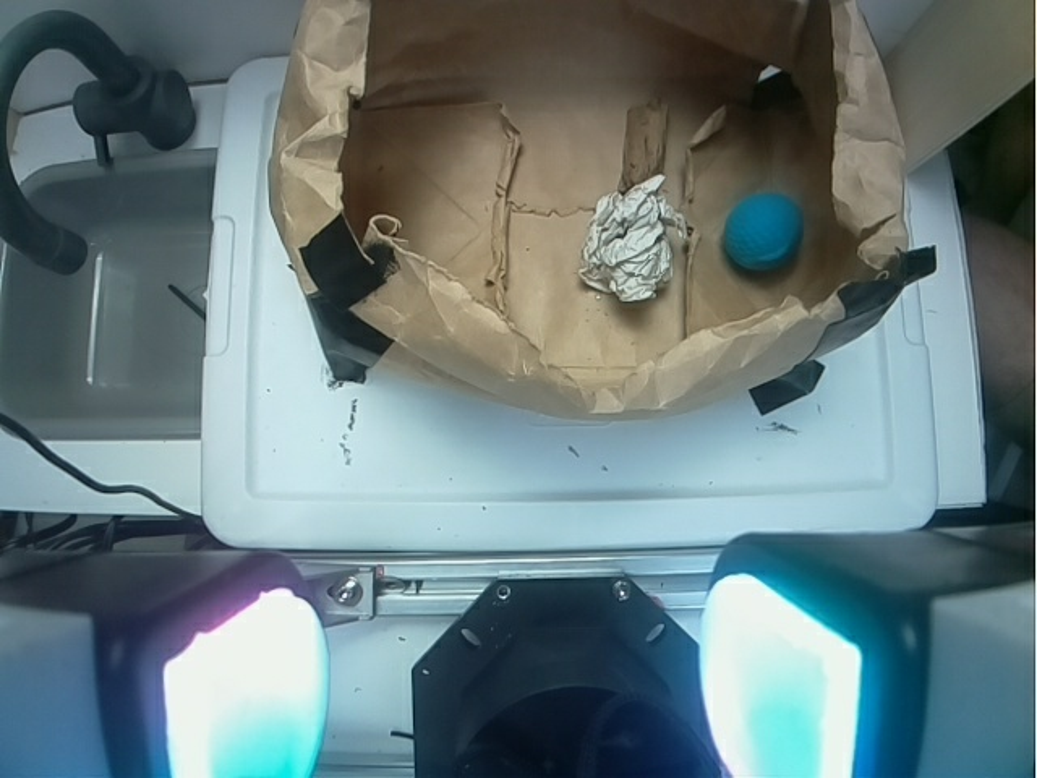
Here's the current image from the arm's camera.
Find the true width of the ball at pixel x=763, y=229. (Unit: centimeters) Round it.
approx. 4 cm

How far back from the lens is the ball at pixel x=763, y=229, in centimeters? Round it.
approx. 27 cm

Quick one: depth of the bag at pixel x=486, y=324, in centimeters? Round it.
approx. 18 cm

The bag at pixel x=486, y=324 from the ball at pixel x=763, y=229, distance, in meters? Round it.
approx. 0.18 m

